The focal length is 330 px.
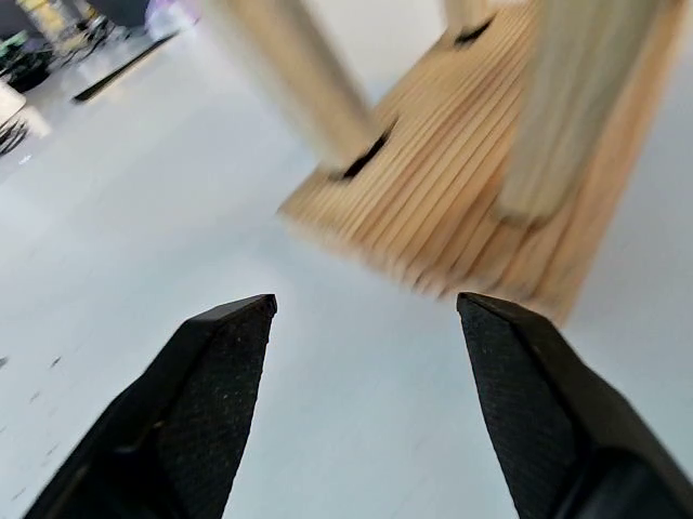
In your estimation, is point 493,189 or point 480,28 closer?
point 493,189

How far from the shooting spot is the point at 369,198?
0.587 ft

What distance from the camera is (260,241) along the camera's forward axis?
19.5 cm

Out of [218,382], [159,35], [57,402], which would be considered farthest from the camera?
[159,35]

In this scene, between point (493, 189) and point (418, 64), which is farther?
point (418, 64)

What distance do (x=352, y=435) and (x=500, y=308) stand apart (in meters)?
0.072

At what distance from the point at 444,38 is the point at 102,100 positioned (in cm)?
54.5

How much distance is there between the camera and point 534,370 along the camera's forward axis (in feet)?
0.199

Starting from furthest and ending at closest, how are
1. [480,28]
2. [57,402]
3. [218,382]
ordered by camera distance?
[480,28]
[57,402]
[218,382]

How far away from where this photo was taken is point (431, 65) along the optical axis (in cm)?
23.2

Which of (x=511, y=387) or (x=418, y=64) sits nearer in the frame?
(x=511, y=387)

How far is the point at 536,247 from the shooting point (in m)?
0.131

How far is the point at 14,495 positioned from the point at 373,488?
168 mm

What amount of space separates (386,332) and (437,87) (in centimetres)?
17.3

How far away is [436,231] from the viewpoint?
151 mm

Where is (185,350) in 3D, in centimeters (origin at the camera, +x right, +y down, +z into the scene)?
(-3.3, 1.4, 6.4)

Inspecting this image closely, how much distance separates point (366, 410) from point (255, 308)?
60mm

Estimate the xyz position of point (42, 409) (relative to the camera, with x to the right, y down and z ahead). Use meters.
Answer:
(-0.165, 0.068, 0.171)

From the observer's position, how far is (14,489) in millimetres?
146

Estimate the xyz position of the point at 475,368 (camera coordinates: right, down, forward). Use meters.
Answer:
(0.032, 0.024, 0.088)

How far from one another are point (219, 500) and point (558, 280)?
0.125 meters

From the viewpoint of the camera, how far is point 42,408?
171 mm

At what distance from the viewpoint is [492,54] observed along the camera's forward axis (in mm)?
217
